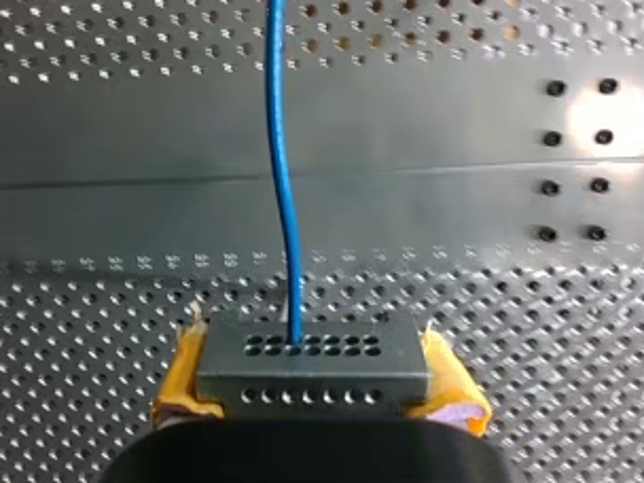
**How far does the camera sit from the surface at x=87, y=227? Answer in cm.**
42.8

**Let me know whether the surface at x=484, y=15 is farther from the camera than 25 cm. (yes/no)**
Yes

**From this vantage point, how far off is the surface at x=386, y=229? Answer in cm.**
41.9

